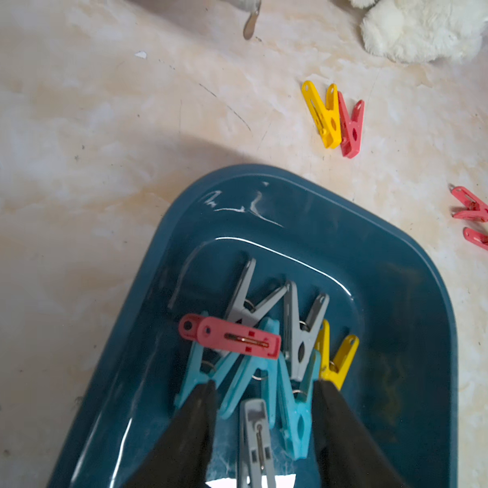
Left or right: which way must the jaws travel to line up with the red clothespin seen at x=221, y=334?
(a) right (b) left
(b)
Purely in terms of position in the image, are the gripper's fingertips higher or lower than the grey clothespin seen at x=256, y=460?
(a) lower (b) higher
(b)
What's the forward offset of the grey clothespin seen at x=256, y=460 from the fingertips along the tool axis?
1.5 cm
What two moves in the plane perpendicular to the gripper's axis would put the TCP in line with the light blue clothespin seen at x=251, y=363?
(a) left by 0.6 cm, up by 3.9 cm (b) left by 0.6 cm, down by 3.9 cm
(b)
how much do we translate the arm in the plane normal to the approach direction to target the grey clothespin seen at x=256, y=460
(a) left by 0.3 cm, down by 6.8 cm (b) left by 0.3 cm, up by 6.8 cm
(a)
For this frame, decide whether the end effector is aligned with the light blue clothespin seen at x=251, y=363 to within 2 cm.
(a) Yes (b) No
(b)
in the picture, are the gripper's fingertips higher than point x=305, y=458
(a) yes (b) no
(a)
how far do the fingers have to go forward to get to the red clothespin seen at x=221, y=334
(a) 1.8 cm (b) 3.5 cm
(b)
